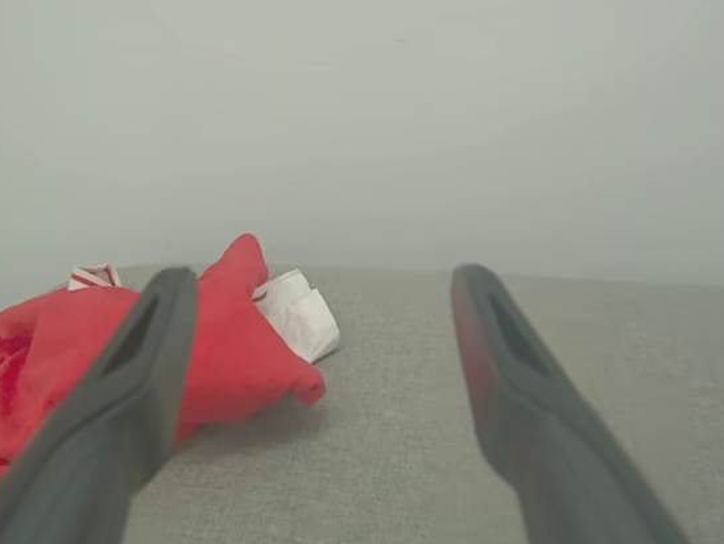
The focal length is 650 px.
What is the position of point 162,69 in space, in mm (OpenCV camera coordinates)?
(-210, -212, 661)

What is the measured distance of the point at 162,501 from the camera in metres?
0.303

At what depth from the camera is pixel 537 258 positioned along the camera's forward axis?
68.0 centimetres

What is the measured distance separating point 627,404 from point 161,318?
318 millimetres

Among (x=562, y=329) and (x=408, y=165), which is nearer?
(x=562, y=329)

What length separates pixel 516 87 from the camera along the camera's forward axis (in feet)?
2.005

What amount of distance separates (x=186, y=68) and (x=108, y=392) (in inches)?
25.16

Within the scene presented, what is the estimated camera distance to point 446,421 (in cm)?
34.4

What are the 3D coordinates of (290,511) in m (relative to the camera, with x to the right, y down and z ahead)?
(-0.033, 0.108, 0.294)

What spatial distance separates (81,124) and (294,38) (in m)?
0.269

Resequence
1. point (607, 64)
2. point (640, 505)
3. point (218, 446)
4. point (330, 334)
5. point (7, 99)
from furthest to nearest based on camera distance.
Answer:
1. point (7, 99)
2. point (607, 64)
3. point (330, 334)
4. point (218, 446)
5. point (640, 505)

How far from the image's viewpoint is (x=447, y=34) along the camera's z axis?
0.601 metres

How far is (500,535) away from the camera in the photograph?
27.9cm

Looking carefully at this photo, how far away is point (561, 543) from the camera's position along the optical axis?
0.067 meters

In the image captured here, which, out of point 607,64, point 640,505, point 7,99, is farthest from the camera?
point 7,99

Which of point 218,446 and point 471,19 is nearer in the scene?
point 218,446

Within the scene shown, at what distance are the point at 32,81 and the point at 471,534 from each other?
66.4cm

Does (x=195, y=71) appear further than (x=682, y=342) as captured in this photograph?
Yes

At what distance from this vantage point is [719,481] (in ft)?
0.987

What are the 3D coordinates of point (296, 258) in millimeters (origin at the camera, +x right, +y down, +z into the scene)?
(-77, -16, 730)

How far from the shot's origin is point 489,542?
0.908 ft

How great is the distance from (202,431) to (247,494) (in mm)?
54

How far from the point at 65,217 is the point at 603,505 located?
80.1 cm
